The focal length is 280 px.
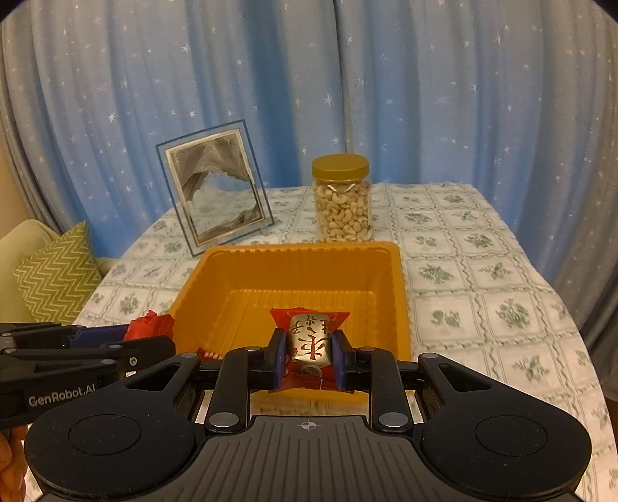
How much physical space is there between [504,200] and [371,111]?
0.493 metres

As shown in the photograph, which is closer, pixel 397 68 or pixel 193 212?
pixel 193 212

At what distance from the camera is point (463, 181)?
657 millimetres

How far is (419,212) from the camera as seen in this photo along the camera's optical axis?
0.548 metres

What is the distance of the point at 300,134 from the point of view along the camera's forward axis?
0.649m

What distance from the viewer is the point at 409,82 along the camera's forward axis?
1.890ft

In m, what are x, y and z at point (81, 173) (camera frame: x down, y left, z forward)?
(-0.367, 0.896, 0.832)

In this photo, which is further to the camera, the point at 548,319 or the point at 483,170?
the point at 483,170

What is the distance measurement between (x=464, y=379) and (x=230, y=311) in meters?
0.361

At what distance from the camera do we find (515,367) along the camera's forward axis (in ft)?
0.840

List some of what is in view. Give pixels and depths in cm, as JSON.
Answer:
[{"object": "red-and-gold candy", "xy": [311, 340], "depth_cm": 13.1}, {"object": "cashew jar", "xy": [342, 201], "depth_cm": 43.5}, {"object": "bench", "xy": [483, 270], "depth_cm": 38.6}]

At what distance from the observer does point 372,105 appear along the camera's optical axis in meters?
0.604

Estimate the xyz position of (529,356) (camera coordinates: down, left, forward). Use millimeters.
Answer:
(108, -265, 259)

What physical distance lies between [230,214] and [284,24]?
17.90 inches

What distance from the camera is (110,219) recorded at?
3.181ft

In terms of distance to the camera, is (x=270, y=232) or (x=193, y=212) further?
(x=270, y=232)

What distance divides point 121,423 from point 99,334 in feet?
0.496

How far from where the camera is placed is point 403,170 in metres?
0.714
